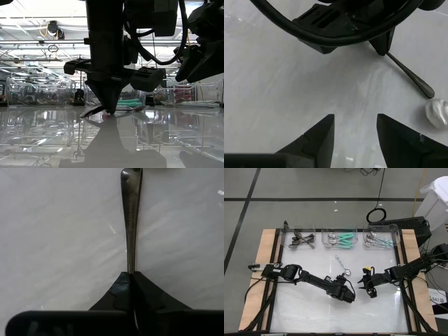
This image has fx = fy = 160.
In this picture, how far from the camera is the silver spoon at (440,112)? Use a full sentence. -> The distance between the camera and the silver spoon at (440,112) comes out to 18.5 centimeters.
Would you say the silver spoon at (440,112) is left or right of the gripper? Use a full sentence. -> Aligning the TCP with the silver spoon at (440,112) requires a shift to the right.
